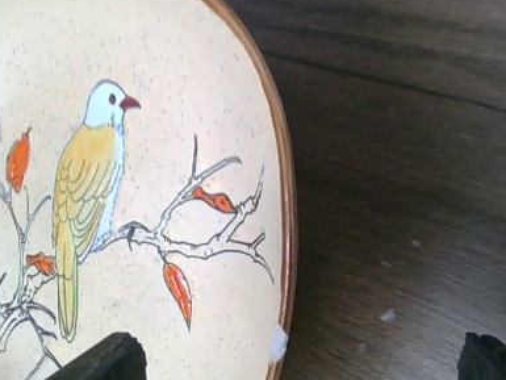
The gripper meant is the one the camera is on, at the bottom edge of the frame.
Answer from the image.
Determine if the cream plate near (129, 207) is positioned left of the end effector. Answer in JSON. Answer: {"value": true}
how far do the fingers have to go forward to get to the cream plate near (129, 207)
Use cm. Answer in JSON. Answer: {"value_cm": 8.2}
